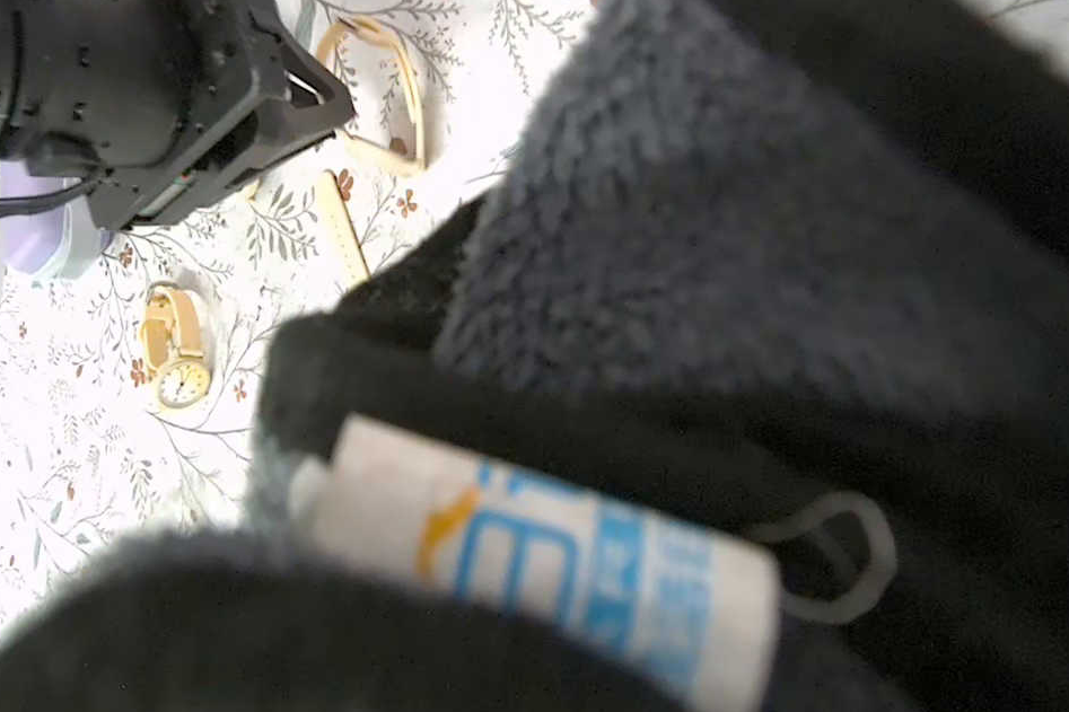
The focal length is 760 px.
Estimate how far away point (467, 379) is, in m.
0.063
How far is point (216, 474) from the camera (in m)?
0.436
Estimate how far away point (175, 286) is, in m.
0.470
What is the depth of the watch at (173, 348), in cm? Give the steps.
Real span ≈ 7.3 cm
Edge pixels: (159, 283), (186, 407)
Span in pixels = √((186 - 159)² + (407 - 283)²) = 127 px
Distance = focal length × real span / span in pixels = 760 × 7.3 / 127 = 43.7 cm
